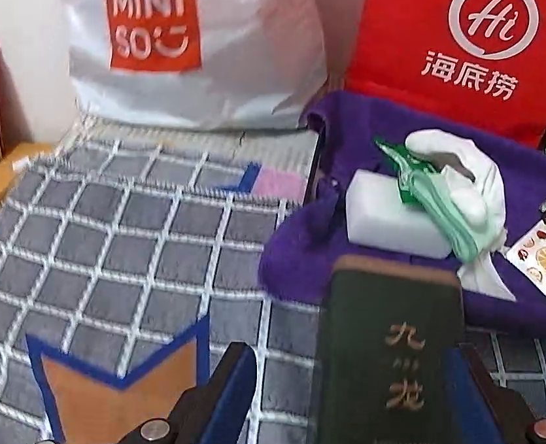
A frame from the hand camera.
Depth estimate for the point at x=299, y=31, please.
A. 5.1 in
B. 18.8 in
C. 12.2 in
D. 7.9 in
C
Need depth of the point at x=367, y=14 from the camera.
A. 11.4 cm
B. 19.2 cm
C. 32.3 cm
C
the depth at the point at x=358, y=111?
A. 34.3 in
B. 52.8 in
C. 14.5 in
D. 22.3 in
C
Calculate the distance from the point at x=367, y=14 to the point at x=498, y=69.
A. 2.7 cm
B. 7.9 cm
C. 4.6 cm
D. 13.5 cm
D
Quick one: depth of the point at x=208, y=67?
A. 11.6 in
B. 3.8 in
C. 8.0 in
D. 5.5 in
A
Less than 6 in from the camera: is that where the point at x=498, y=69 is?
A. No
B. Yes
A
